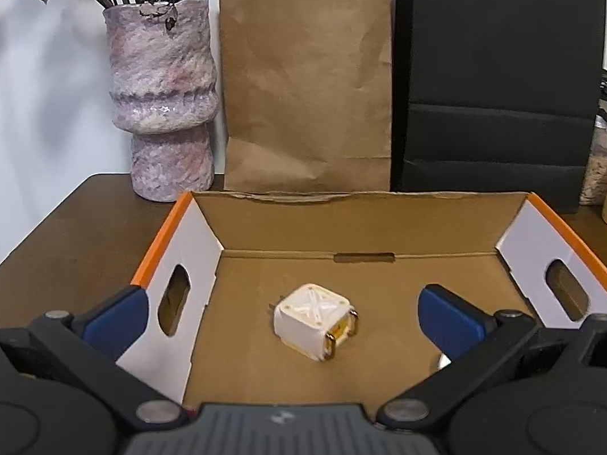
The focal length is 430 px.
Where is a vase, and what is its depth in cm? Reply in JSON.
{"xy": [162, 65], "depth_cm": 43.7}
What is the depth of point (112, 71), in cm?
45.1
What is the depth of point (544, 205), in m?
0.340
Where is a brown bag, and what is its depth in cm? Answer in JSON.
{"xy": [304, 45], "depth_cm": 47.8}
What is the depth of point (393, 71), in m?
0.499
